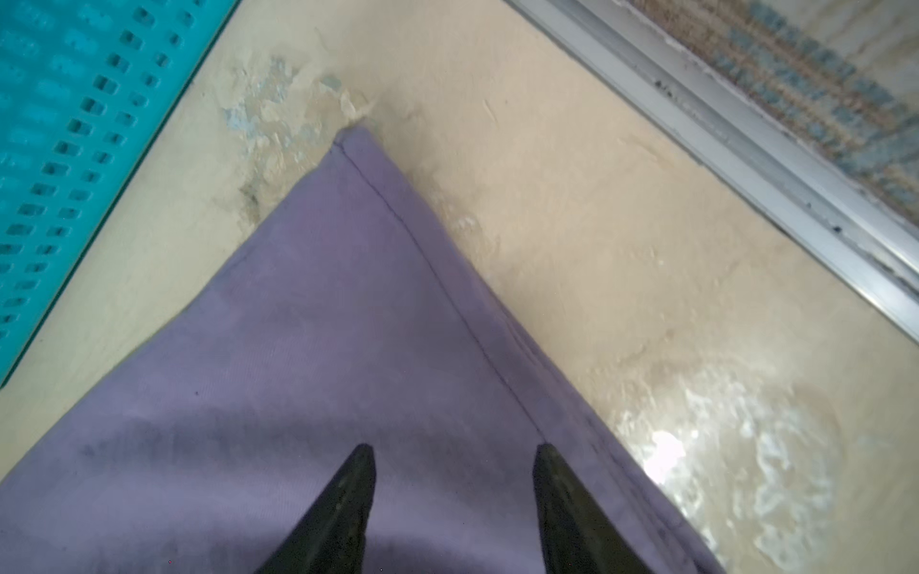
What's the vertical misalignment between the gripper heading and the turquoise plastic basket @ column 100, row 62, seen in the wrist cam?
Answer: Up: 4.1 in
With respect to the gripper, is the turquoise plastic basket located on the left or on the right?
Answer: Left
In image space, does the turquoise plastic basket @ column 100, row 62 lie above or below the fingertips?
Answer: Above
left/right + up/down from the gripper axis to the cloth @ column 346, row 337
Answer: Left: 1.9 in; up: 0.1 in
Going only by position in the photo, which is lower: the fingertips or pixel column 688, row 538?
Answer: Pixel column 688, row 538
